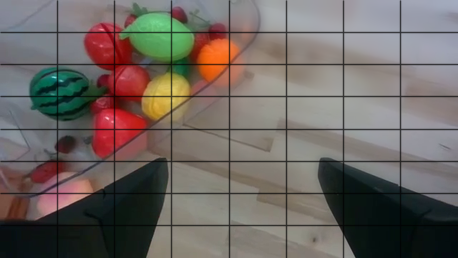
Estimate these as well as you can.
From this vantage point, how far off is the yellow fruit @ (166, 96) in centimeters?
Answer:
24.7 cm
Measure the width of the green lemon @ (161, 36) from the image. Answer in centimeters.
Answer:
6.5 cm
